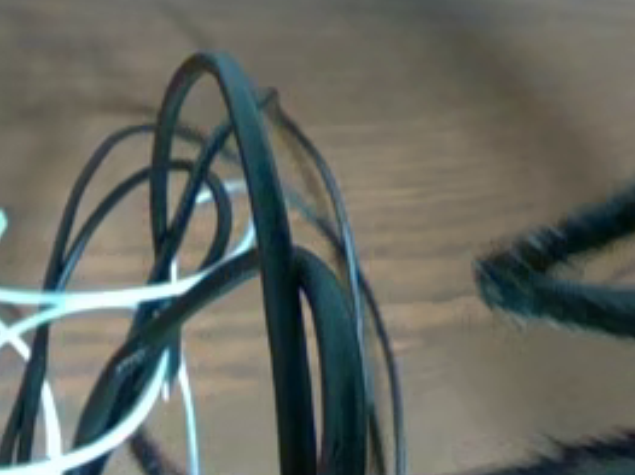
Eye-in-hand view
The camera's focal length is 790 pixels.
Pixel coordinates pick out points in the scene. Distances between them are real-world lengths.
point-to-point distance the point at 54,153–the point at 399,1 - 23.4 centimetres
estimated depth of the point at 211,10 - 41.5 centimetres
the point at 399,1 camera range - 48.0 centimetres
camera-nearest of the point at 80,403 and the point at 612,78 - The point at 80,403
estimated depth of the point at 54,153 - 36.0 centimetres
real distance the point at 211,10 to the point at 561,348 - 29.3 centimetres
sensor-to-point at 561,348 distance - 49.3 centimetres
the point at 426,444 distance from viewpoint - 43.0 centimetres
